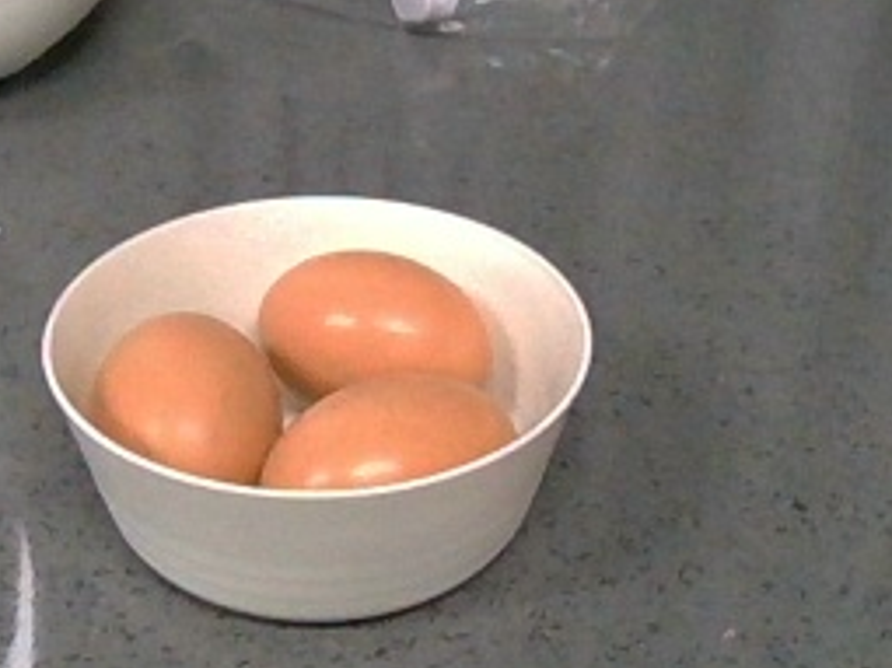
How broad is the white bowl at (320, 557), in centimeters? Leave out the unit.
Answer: 10.9
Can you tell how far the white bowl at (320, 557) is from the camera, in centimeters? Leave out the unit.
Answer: 26.9
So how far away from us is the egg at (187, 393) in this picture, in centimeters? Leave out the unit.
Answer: 29.3
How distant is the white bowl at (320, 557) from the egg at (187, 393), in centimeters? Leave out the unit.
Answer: 4.7
